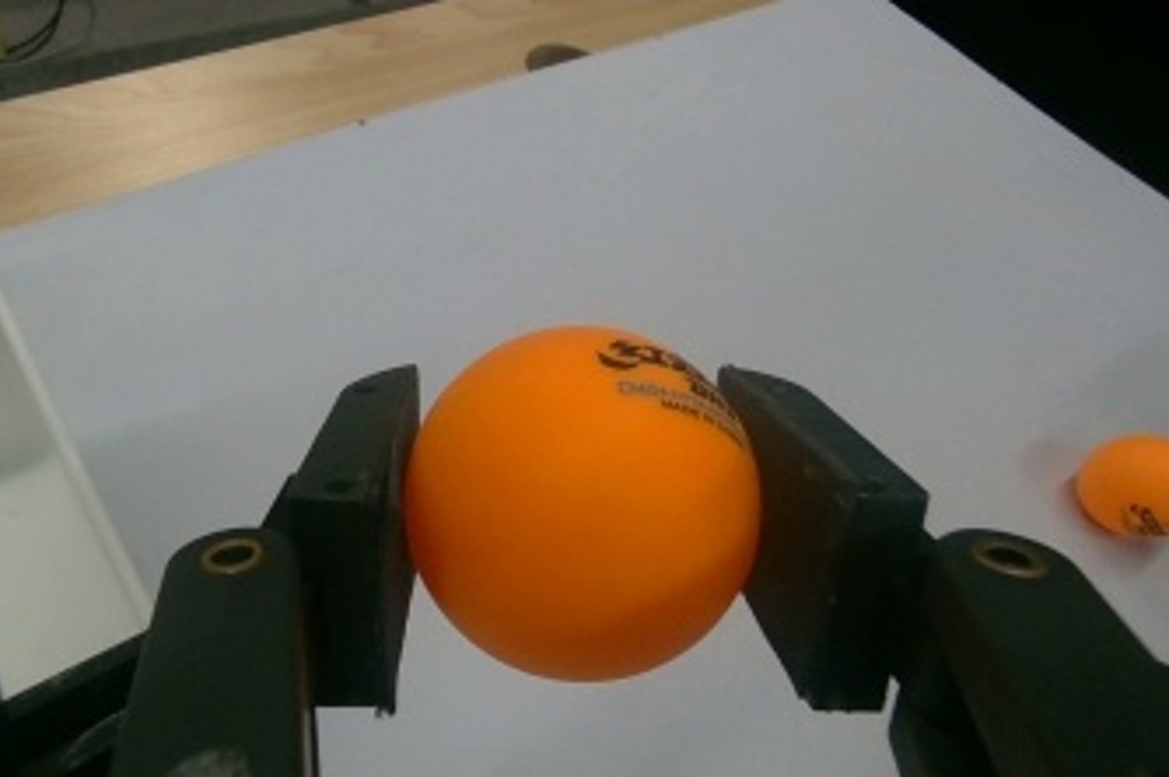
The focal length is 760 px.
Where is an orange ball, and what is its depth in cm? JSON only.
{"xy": [579, 498], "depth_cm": 8.0}
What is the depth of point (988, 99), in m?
0.465
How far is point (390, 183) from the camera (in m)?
0.342
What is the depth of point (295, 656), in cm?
6.0
